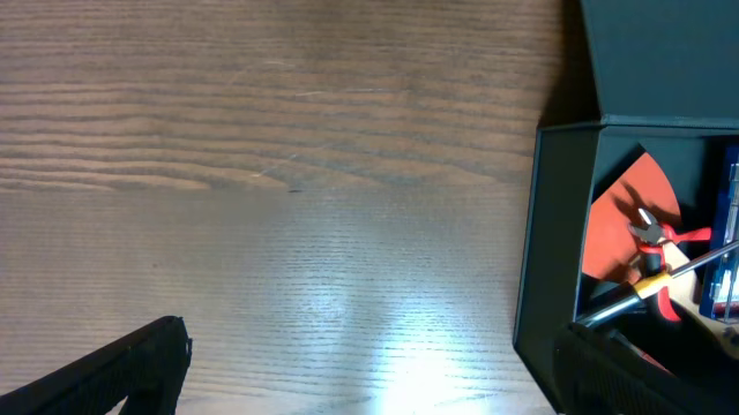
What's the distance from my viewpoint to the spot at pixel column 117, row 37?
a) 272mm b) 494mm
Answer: a) 272mm
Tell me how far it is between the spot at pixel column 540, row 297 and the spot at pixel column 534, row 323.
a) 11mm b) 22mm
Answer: b) 22mm
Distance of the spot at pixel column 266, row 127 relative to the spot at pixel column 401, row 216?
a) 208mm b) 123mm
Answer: b) 123mm
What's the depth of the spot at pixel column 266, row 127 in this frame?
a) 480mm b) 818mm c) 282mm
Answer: c) 282mm
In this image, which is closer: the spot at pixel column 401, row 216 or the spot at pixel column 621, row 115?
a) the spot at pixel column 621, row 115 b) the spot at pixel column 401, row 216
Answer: a) the spot at pixel column 621, row 115
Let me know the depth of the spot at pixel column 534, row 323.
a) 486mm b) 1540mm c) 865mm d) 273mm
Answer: d) 273mm
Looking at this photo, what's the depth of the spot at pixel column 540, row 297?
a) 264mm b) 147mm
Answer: a) 264mm
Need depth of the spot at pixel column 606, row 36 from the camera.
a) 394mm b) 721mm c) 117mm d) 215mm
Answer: d) 215mm
